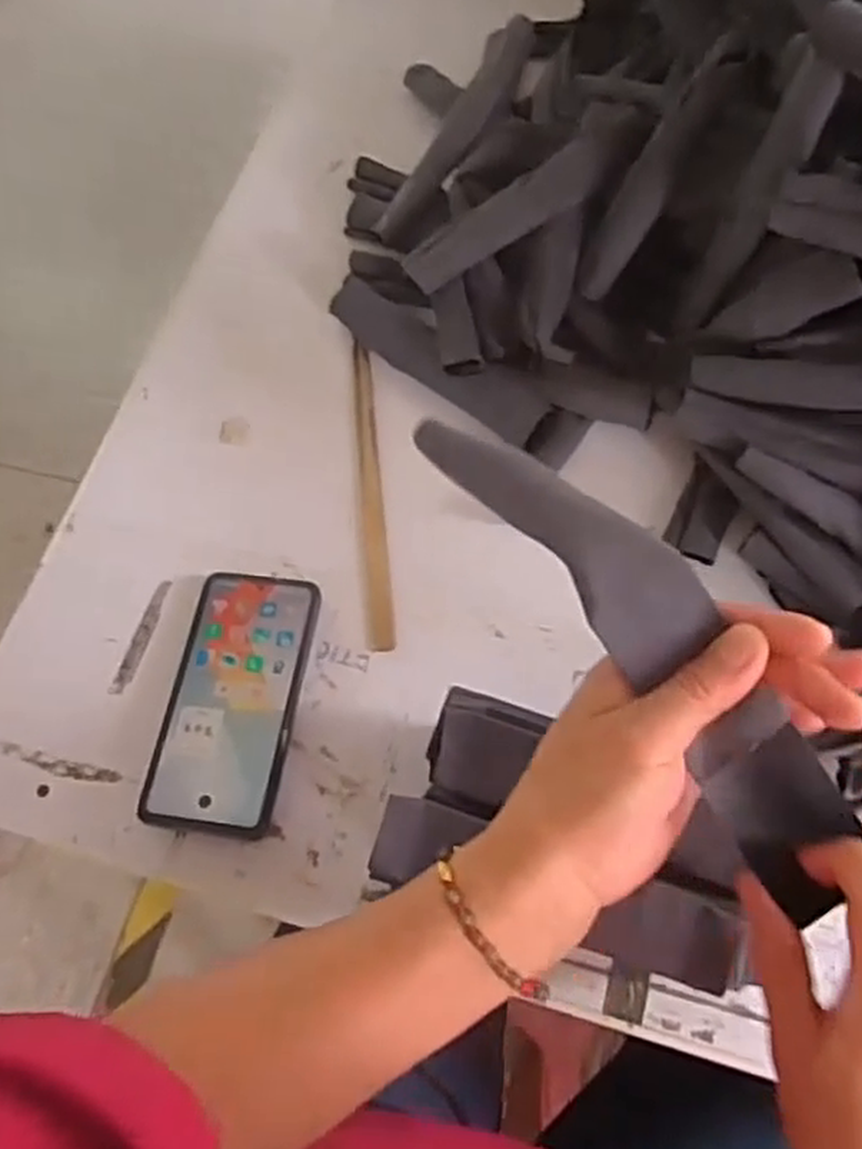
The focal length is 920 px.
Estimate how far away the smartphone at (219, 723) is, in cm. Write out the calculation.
Edge pixels: (259, 576), (200, 830)
Real span parallel to the image plane: about 16.3 cm
Span in the image = sqrt((259 - 200)^2 + (830 - 576)^2) = 261 px
Distance from the camera = focal length * real span / span in the image = 920 * 16.3 / 261 = 57.5 cm
